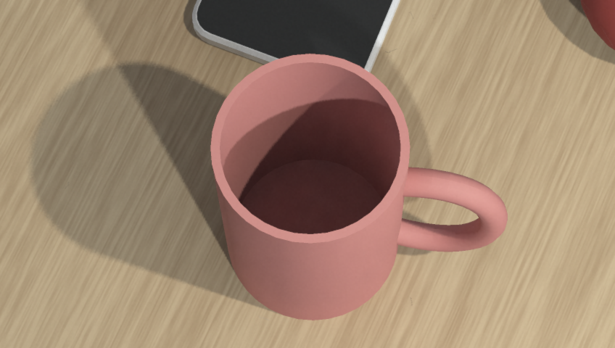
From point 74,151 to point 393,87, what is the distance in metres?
0.126

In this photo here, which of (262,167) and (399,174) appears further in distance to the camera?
(262,167)

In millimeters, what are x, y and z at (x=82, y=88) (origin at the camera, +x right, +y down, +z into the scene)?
(-88, -34, 756)

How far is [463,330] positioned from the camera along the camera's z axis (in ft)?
2.381

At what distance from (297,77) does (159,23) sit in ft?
0.412

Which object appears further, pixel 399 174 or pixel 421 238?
pixel 421 238

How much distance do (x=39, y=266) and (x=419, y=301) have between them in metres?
0.145

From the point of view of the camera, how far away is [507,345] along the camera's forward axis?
724mm

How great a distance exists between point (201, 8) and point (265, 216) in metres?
0.088

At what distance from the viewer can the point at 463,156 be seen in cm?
74.6

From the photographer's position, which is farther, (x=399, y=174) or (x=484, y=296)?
(x=484, y=296)

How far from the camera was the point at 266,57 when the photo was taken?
0.752 m

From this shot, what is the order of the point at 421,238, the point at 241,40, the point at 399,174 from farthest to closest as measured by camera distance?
the point at 241,40, the point at 421,238, the point at 399,174

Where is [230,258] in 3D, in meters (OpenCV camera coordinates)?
(-0.029, 0.032, 0.735)

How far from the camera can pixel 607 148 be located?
2.450 ft

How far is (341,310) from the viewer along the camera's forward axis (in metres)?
0.720

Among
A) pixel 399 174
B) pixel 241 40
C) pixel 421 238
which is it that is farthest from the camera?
pixel 241 40

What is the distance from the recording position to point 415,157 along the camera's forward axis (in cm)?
74.6

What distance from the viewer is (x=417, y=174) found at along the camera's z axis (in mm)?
646

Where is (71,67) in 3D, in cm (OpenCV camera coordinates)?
(-9.3, -4.2, 75.9)

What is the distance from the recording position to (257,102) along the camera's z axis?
2.169ft

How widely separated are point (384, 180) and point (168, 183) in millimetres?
87

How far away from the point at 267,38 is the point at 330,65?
114 mm
